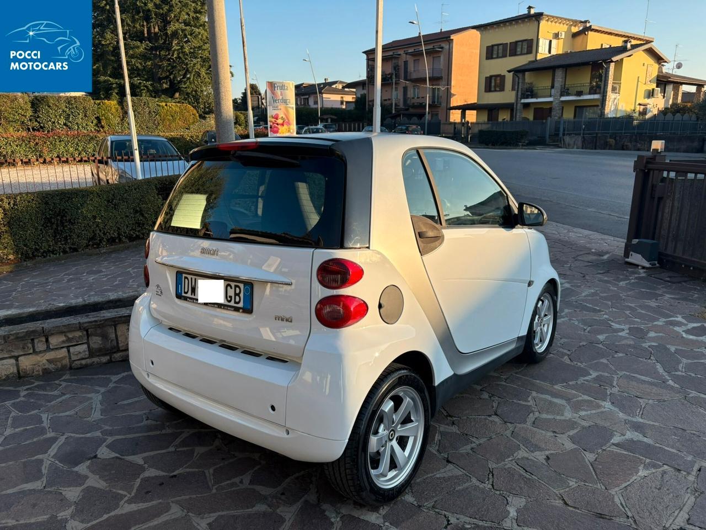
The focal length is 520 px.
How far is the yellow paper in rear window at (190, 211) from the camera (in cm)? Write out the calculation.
Edge pixels: (192, 193), (185, 228)
True size ≈ 20.9 cm
Size in pixels = √((192 − 185)² + (228 − 193)²) = 36 px
Distance = focal length × true size / size in pixels = 520 × 20.9 / 36 = 301.9 cm
